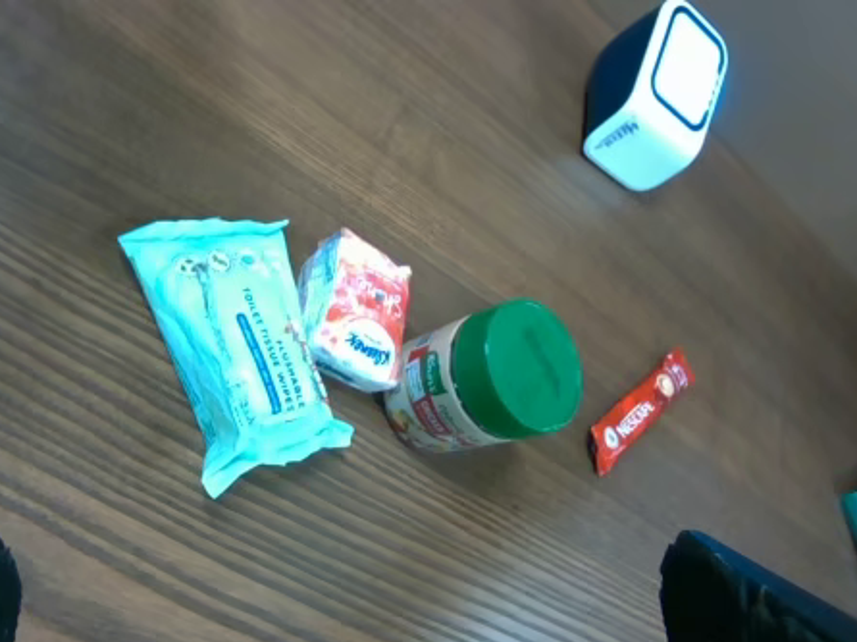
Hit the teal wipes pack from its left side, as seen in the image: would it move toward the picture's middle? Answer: yes
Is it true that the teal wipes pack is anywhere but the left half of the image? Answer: no
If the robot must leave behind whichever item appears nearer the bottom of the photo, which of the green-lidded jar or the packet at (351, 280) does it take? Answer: the packet
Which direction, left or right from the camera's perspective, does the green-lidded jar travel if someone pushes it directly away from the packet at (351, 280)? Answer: right
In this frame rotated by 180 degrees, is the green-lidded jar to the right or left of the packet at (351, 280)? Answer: left
